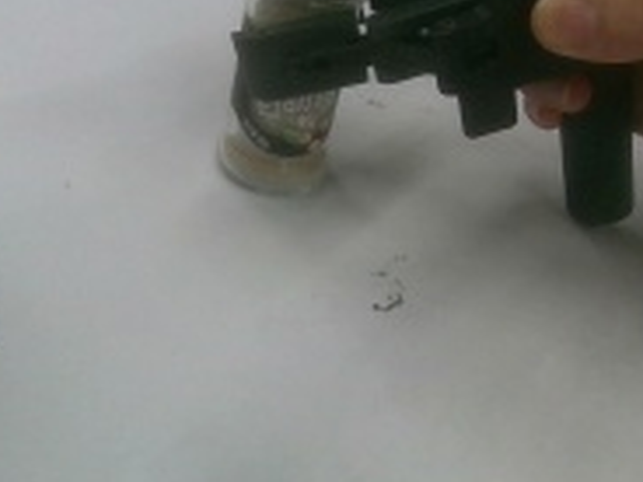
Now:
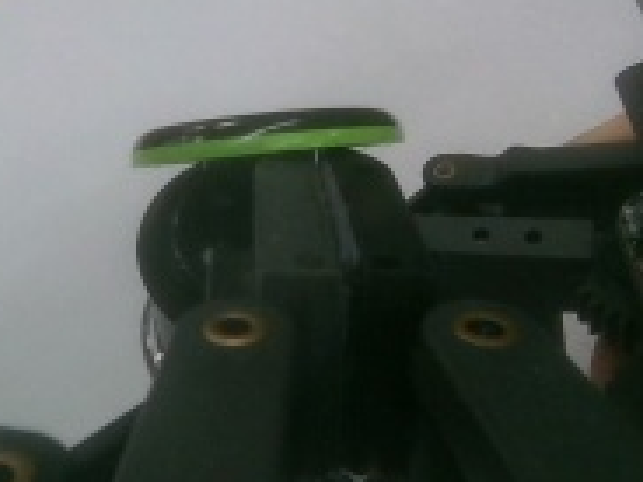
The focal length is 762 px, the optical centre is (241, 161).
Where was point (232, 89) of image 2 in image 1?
hidden
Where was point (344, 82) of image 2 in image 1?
hidden
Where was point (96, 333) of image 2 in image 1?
[174, 101]
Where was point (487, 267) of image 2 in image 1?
out of view
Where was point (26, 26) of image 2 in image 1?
out of view
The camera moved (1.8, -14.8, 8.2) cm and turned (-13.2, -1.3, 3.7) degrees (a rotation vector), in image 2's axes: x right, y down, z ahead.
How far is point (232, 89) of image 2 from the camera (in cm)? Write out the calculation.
Same point in image 1: hidden, so can't triangulate
Estimated depth: about 30.6 cm
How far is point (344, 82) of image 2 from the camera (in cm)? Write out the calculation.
Same point in image 1: hidden, so can't triangulate
Estimated depth: about 31.3 cm
